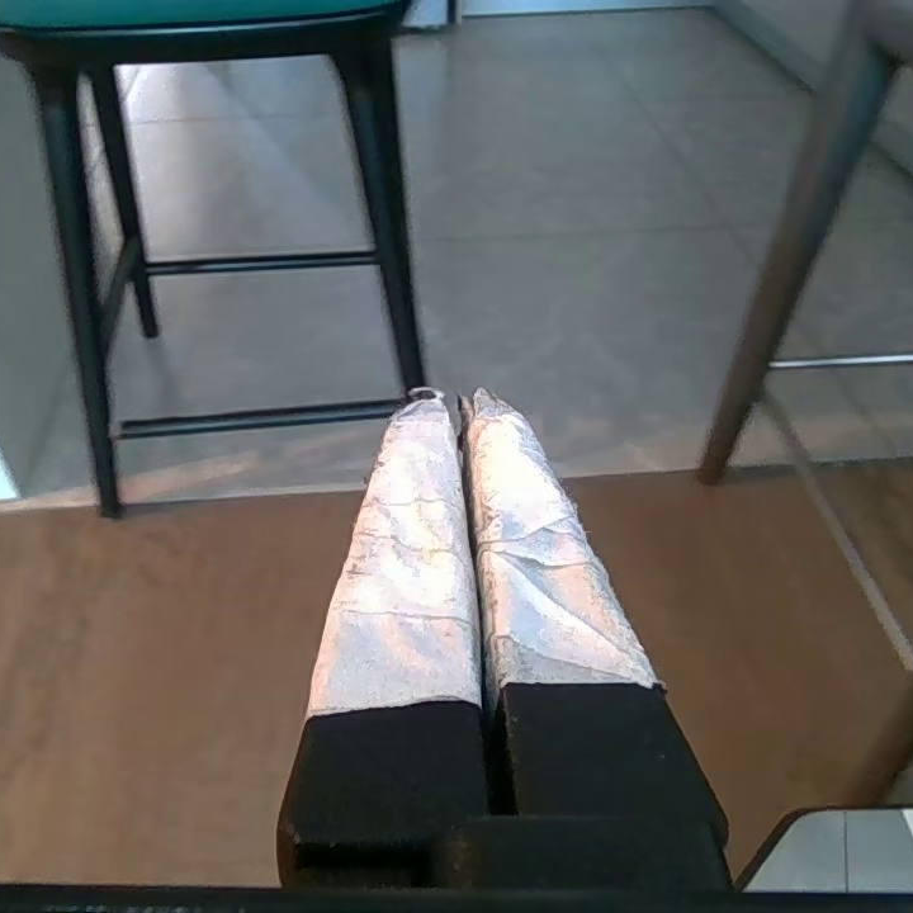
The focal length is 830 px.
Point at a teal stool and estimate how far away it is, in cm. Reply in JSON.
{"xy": [67, 39], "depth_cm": 63.2}
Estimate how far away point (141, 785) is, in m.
0.775
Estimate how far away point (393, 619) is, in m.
0.088
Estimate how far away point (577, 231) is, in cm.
147.3
